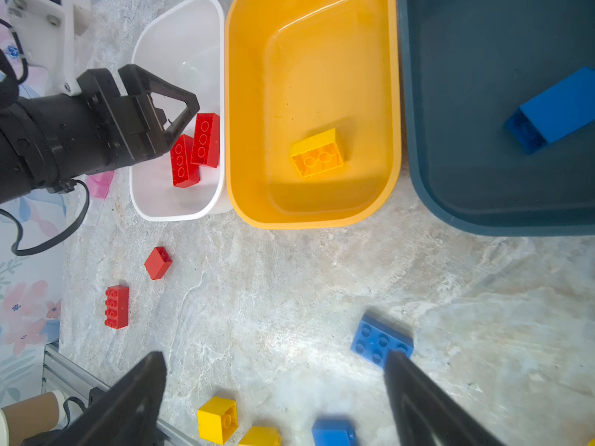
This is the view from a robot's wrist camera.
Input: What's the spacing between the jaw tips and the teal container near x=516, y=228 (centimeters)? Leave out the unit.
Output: 16.8
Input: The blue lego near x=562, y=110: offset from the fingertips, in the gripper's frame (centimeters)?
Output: right: 19.6 / up: 7.5 / forward: 11.9
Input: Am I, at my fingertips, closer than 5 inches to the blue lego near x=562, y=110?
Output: no
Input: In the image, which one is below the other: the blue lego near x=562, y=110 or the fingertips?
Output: the fingertips
